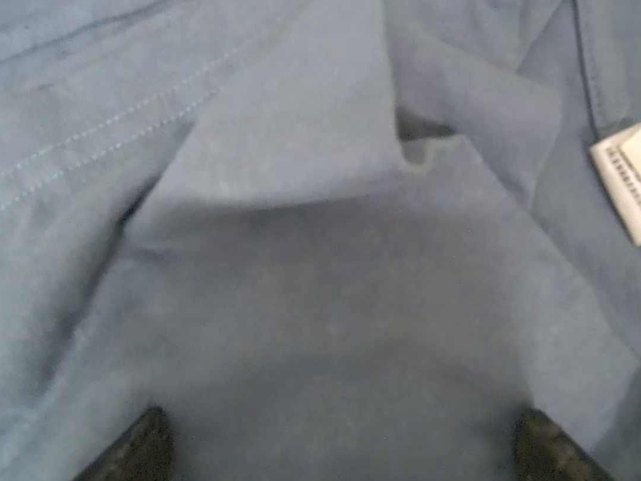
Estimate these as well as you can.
If air were blown at the cloth located at (187, 150) from the outside inward toward the photo's middle, which way would the cloth located at (187, 150) be pushed, right or left?
Right
To centre the cloth located at (187, 150) in the next shot, should the wrist yaw left or right?
Left
